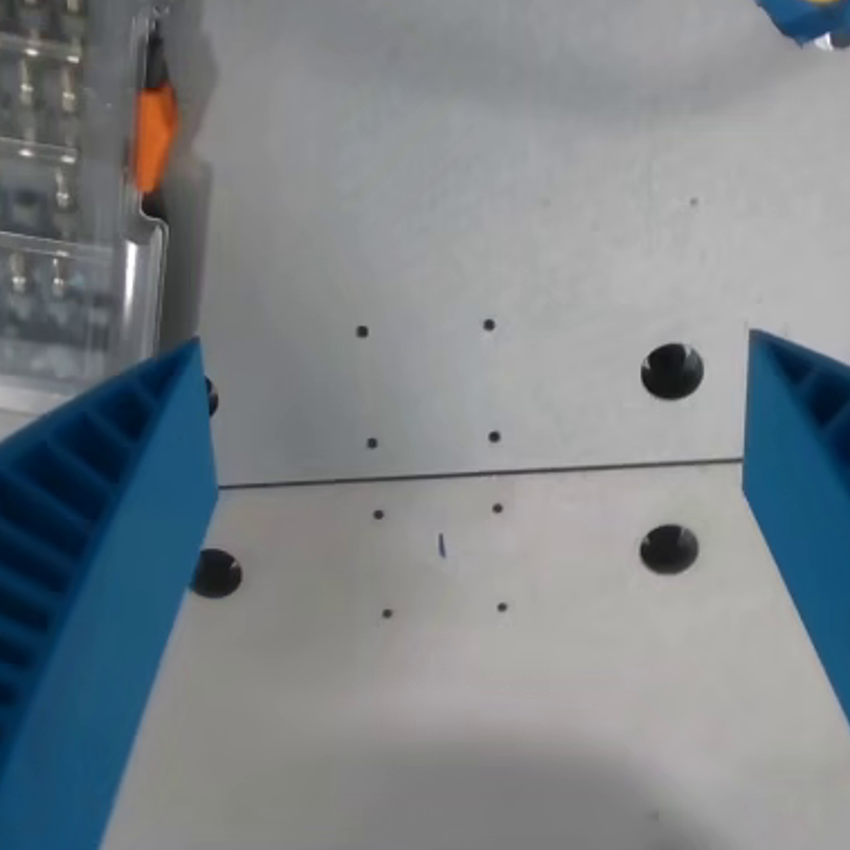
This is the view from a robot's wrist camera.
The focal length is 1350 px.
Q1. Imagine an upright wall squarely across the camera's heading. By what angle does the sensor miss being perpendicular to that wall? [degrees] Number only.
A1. 28

